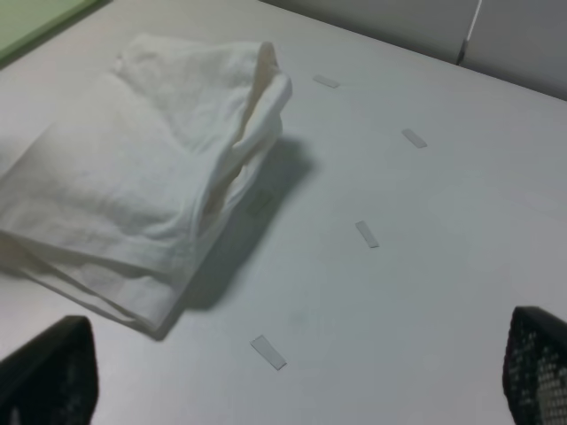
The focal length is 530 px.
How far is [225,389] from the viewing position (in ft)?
1.157

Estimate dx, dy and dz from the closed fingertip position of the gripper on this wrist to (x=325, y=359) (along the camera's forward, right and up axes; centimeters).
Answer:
(25.2, 2.6, -6.9)

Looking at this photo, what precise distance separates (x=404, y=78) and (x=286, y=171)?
0.215m

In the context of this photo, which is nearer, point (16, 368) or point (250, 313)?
point (16, 368)

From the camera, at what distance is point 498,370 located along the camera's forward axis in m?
0.382

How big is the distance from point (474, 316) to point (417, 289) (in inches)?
1.76

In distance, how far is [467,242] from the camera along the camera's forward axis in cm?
45.6

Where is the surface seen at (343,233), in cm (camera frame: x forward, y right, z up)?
(45.2, 5.2, -1.5)

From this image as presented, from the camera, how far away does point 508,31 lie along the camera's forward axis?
60.5 centimetres

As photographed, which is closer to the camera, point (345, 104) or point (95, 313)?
point (95, 313)

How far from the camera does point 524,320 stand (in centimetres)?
11.1

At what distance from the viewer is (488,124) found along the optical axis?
0.575 metres

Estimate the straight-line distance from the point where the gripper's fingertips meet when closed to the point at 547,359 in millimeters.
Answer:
49

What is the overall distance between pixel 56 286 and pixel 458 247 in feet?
1.050

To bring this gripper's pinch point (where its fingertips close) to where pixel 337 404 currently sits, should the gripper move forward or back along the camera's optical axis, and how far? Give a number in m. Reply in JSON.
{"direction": "forward", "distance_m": 0.230}

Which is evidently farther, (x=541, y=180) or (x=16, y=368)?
(x=541, y=180)

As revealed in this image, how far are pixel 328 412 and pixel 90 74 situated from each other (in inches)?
17.20

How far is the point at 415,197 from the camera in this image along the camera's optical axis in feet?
1.608

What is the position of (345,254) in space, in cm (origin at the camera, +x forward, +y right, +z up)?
(43.7, 5.3, -3.2)

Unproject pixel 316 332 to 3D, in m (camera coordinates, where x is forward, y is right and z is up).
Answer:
(0.386, 0.025, -0.084)

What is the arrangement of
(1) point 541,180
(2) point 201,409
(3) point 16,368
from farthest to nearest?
(1) point 541,180
(2) point 201,409
(3) point 16,368

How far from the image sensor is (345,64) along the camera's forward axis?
0.640m

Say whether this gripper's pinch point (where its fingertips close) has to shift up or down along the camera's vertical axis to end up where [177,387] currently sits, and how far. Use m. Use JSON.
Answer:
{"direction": "down", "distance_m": 0.082}

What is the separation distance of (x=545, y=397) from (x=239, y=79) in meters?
0.368

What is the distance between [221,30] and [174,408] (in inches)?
19.06

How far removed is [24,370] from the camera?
93mm

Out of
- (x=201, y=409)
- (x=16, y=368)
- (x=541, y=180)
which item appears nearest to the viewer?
(x=16, y=368)
